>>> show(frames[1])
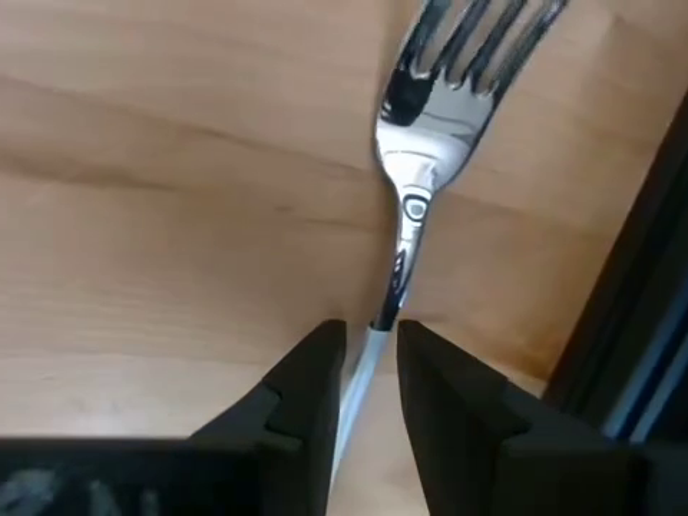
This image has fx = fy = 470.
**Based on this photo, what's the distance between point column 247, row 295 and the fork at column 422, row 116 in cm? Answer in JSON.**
{"value_cm": 5.1}

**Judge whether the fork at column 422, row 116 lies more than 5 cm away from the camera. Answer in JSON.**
{"value": true}

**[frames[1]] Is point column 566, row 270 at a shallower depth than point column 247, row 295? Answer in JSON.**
{"value": false}

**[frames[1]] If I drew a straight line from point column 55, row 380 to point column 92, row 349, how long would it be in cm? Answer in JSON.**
{"value_cm": 1.0}

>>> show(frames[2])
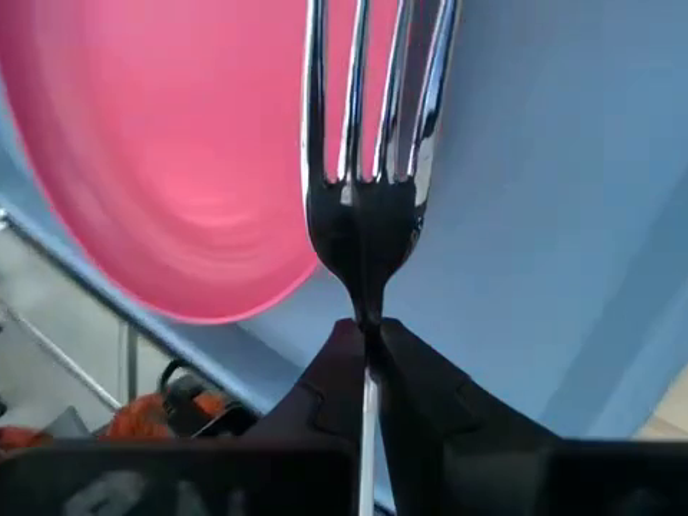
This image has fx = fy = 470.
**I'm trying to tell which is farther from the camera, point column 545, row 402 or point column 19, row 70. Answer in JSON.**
{"value": "point column 19, row 70"}

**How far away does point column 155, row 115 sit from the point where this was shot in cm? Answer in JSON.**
{"value_cm": 22.6}

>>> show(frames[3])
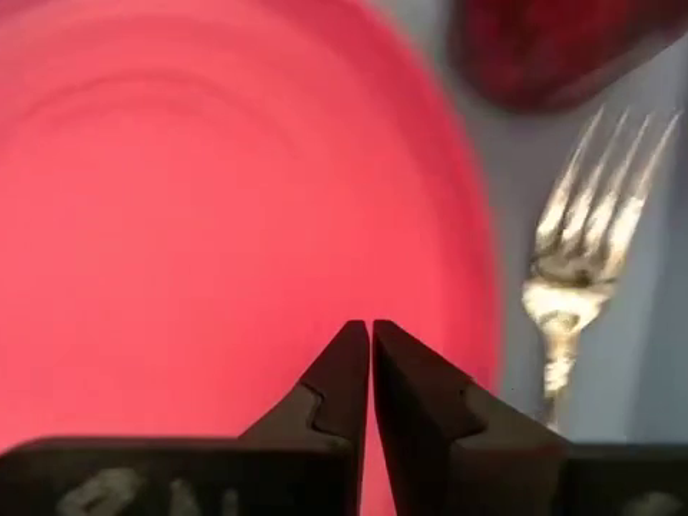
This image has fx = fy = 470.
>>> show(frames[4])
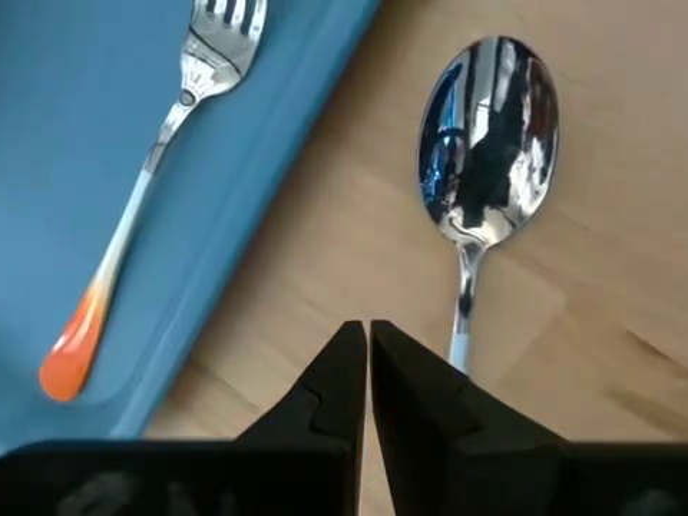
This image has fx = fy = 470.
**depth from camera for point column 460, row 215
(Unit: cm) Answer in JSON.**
{"value_cm": 12.6}

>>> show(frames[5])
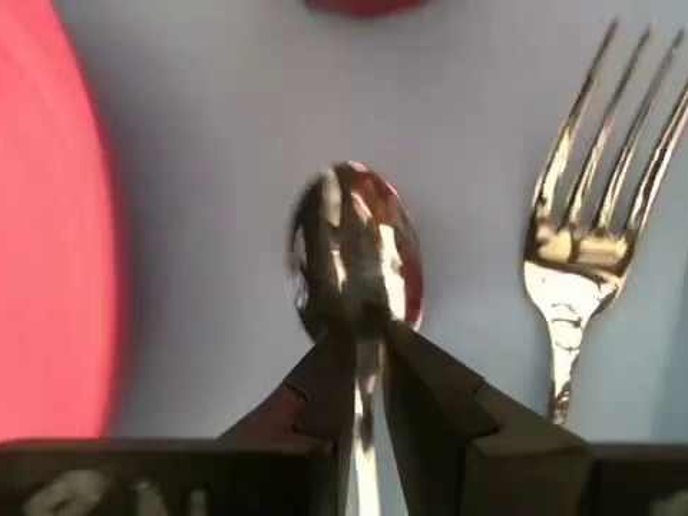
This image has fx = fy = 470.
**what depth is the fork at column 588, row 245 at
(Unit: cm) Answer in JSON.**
{"value_cm": 11.3}

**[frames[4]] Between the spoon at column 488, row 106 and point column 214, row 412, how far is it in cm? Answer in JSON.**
{"value_cm": 14.4}

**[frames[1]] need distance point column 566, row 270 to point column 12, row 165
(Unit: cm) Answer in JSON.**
{"value_cm": 12.6}

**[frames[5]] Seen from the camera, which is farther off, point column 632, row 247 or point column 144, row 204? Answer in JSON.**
{"value": "point column 144, row 204"}

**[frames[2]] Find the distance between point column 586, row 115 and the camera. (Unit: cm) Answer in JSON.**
{"value_cm": 13.4}

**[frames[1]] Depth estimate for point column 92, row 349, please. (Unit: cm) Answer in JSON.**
{"value_cm": 8.9}

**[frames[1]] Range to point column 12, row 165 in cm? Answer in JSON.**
{"value_cm": 7.4}

